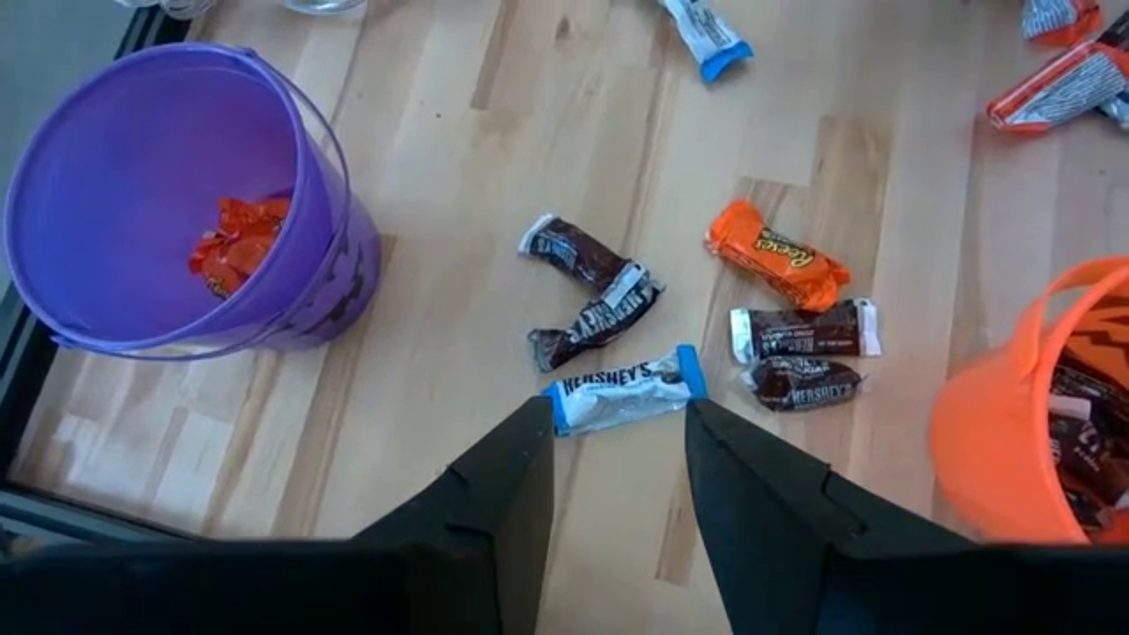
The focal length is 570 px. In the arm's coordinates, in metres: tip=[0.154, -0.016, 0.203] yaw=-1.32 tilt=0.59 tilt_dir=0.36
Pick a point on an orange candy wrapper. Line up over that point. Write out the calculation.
Orange candy wrapper: pixel (794, 267)
Going straight down, the gripper lands at: (620, 449)
Gap right in the image ≈ 0.096 m
Gap up in the image ≈ 0.094 m
Image right, in the arm's axes = (cos(yaw), sin(yaw)) = (cos(-1.32), sin(-1.32)) = (0.248, -0.969)
Image up, in the arm's axes = (-sin(yaw), cos(yaw)) = (0.969, 0.248)
Move = gap right × image right + gap up × image up = 0.096 × (0.248, -0.969) + 0.094 × (0.969, 0.248) = (0.115, -0.070) m
Goal = tip + move = (0.154, -0.016) + (0.115, -0.070) = (0.269, -0.086) m
Distance to move = √(0.115² + (-0.070)²) = 0.135 m
Already lined up (within 0.02 m)? 0.135 ≥ 0.02, so no
